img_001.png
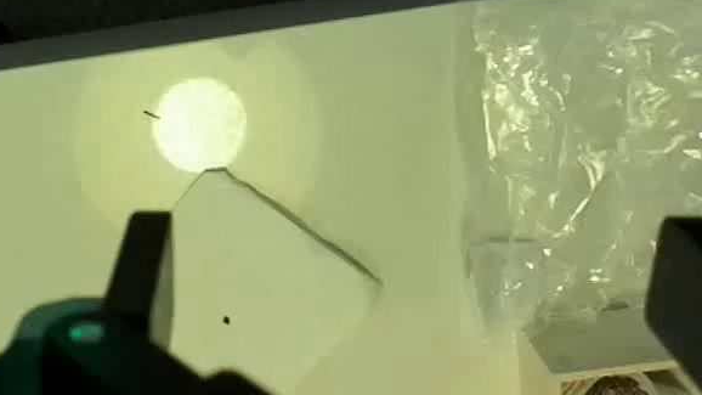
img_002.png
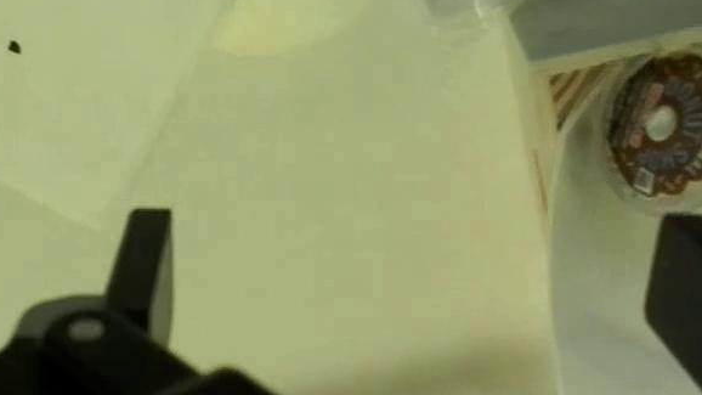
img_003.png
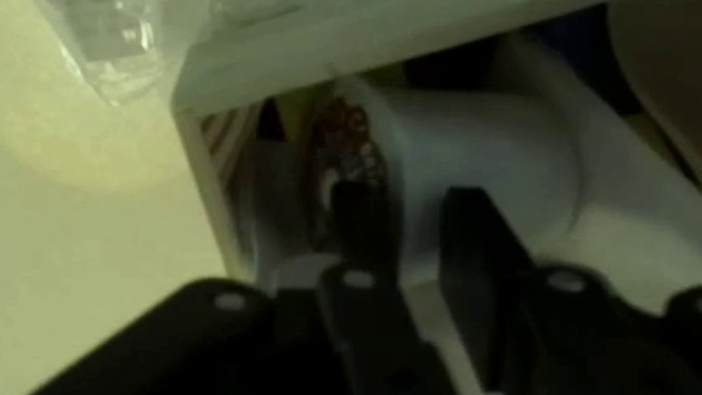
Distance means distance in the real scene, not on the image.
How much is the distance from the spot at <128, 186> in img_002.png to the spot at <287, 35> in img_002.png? Close to 8.6cm.
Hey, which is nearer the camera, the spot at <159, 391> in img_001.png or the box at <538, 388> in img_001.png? It looks like the spot at <159, 391> in img_001.png is nearer.
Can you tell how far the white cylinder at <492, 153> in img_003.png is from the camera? The depth is 17.4cm.
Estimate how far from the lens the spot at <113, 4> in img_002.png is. The camera is 29.1cm from the spot at <113, 4> in img_002.png.
